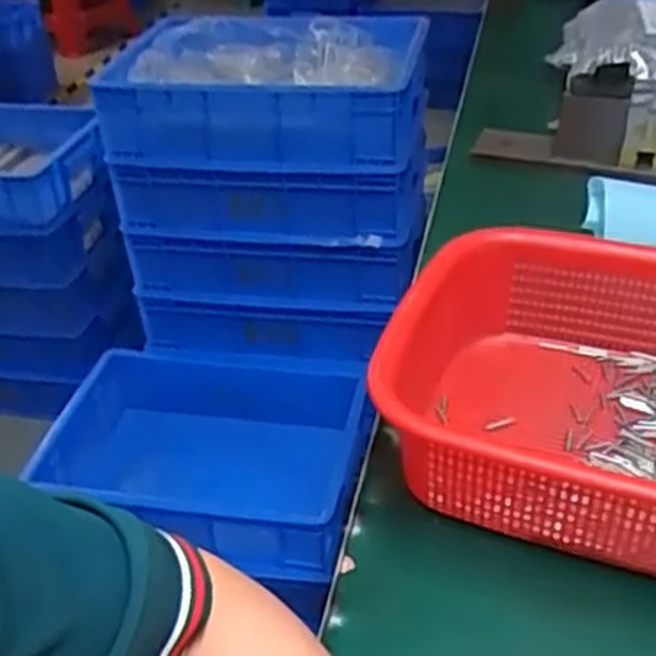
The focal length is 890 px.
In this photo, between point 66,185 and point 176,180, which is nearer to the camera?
point 176,180

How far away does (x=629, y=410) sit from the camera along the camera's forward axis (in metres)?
0.50

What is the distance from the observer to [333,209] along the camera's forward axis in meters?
1.16

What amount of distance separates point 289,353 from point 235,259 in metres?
0.16

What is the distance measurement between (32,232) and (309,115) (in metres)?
0.62

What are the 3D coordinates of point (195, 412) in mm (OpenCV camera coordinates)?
(-202, 129, 1347)

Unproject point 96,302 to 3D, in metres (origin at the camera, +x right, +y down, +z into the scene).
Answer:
(-0.417, -0.045, 1.605)

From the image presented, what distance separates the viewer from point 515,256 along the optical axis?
0.56 m

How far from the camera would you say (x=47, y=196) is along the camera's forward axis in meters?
1.44

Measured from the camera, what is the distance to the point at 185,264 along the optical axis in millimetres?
1252

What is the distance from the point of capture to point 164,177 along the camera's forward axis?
118.2cm

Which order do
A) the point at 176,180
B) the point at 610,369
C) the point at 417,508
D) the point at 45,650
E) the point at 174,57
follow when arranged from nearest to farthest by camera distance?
the point at 45,650
the point at 417,508
the point at 610,369
the point at 176,180
the point at 174,57

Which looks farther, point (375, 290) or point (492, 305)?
point (375, 290)

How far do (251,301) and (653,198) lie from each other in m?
0.68

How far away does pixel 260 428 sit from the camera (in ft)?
4.37

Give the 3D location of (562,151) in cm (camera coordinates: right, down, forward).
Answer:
(21.5, -16.1, 82.0)

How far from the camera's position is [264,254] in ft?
4.00

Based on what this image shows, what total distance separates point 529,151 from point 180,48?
669 mm

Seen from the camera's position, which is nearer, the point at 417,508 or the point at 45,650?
the point at 45,650

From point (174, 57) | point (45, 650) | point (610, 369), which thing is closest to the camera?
point (45, 650)

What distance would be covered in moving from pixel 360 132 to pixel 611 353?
0.62 meters

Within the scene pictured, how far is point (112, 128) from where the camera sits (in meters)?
1.17

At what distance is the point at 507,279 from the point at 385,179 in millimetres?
585
